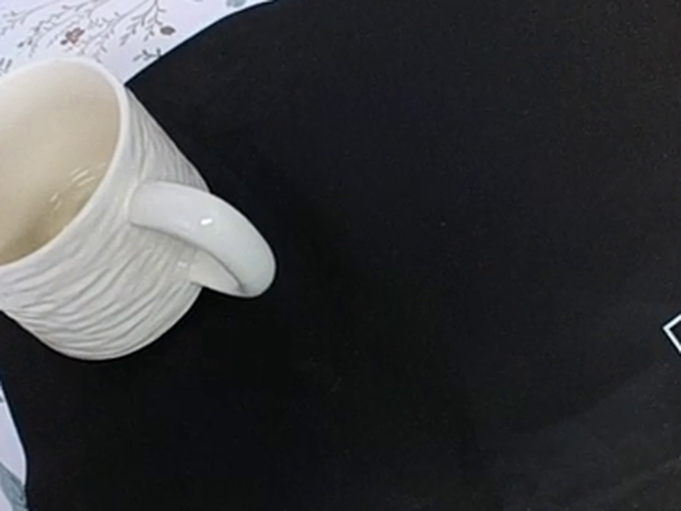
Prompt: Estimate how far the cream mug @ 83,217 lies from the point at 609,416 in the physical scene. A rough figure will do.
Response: My estimate is 20 centimetres.

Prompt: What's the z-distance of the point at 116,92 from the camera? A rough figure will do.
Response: Estimated at 20 centimetres.

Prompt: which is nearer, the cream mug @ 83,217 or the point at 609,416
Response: The cream mug @ 83,217 is in front.

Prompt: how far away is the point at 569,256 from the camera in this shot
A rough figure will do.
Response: The camera is 24 centimetres from the point at 569,256.

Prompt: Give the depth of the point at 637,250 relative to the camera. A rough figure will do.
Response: Roughly 24 centimetres.

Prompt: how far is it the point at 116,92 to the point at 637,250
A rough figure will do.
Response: 21 centimetres

